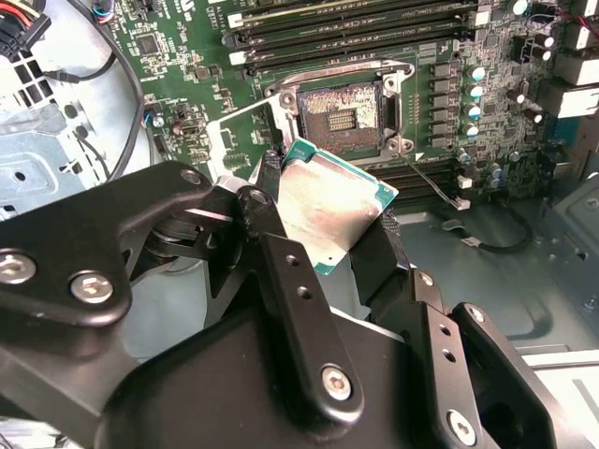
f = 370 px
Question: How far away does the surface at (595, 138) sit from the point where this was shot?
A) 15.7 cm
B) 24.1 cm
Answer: B

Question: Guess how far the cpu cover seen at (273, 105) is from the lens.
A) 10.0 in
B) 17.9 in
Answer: A

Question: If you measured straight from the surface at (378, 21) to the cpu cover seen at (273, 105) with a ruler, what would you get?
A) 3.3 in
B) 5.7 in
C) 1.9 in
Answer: A

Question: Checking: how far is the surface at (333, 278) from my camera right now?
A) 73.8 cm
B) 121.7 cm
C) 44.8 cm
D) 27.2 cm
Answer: D

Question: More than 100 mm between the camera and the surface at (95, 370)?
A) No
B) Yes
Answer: A

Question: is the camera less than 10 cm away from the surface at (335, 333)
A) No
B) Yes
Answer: B

